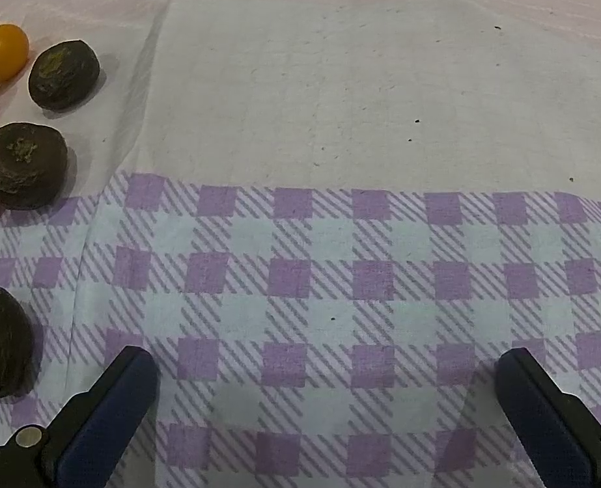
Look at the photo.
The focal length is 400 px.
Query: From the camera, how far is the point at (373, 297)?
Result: roughly 11.9 cm
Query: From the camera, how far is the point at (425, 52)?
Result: roughly 16.0 cm
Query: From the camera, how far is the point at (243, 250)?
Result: roughly 12.5 cm
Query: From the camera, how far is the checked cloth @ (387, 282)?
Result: roughly 12.1 cm
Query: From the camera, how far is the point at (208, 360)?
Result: roughly 11.1 cm
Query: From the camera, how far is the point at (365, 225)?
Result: roughly 12.9 cm
